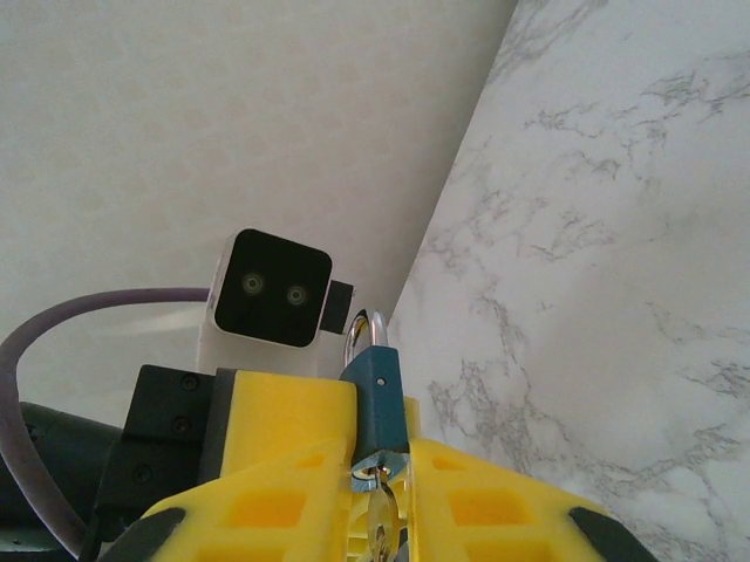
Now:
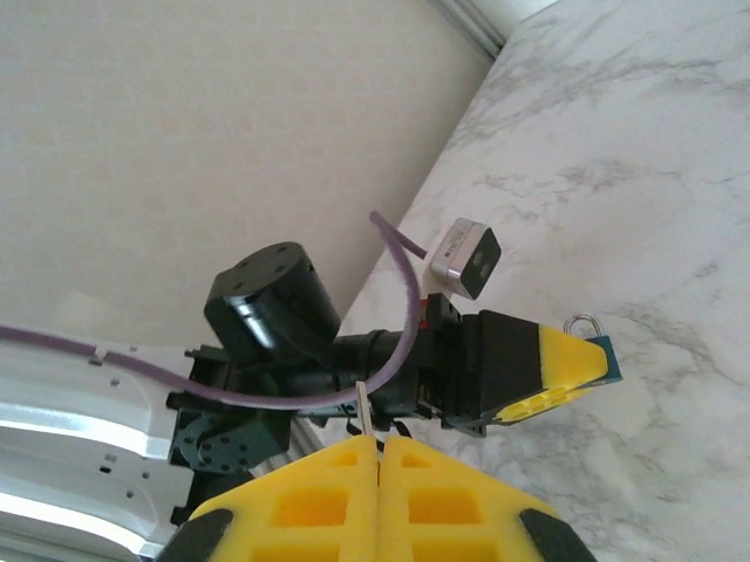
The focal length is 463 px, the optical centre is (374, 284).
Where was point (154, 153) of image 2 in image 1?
[145, 166]
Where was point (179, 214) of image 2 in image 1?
[188, 229]
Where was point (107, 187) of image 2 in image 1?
[104, 215]
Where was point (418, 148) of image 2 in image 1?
[456, 88]
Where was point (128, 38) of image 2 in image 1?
[86, 38]
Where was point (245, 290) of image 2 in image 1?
moved
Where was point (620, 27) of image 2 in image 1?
out of view
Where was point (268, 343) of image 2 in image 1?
moved
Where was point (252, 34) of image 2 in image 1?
out of view
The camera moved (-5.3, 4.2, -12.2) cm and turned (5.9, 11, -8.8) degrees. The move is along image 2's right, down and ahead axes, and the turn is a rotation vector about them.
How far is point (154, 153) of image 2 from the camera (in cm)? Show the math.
In image 1: (145, 166)
Lens distortion: small
Without the rotation = (145, 166) rotated by (-5.9, -11, 8.8) degrees = (50, 161)
Disparity in x = 50 - 154 = -104 px
Pixels from centre = 50 - 374 = -324 px
Depth = (focal length * move right - pixels from centre * move ahead) / disparity = (463 * (-5.3) - (-324) * (-12.2)) / (-104) = (-2453.9 - 3952.8) / (-104) = -6406.7 / (-104) = 61.6 cm
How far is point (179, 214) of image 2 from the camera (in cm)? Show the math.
In image 1: (188, 229)
Lens distortion: small
Without the rotation = (188, 229) rotated by (-5.9, -11, 8.8) degrees = (86, 236)
Disparity in x = 86 - 179 = -93 px
Pixels from centre = 86 - 374 = -288 px
Depth = (focal length * move right - pixels from centre * move ahead) / disparity = (463 * (-5.3) - (-288) * (-12.2)) / (-93) = (-2453.9 - 3513.6) / (-93) = -5967.5 / (-93) = 64.2 cm
